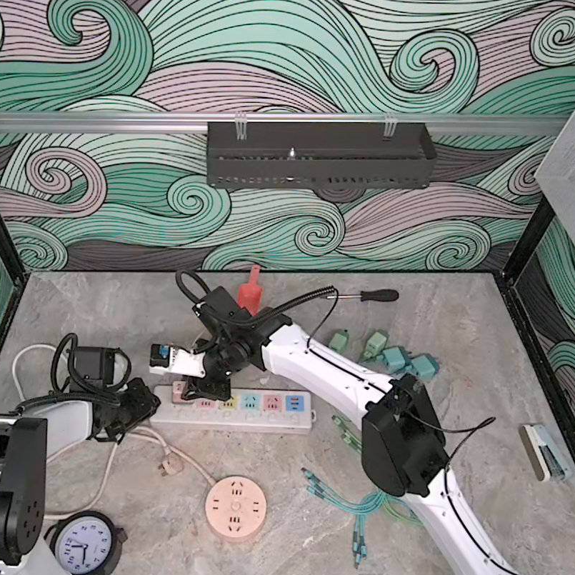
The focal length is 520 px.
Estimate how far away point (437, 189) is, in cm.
110.5
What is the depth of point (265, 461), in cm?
93.4
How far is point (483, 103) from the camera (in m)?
0.957
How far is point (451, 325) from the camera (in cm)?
114.1
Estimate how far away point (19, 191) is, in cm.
110.5
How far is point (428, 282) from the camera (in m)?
1.226
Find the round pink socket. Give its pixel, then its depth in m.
(236, 508), 0.855 m
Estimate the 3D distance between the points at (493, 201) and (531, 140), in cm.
14.9
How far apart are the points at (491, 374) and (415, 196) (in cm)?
40.7
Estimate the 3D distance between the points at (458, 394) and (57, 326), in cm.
85.0
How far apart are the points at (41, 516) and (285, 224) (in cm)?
83.6
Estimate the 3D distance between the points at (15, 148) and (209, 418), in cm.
65.4
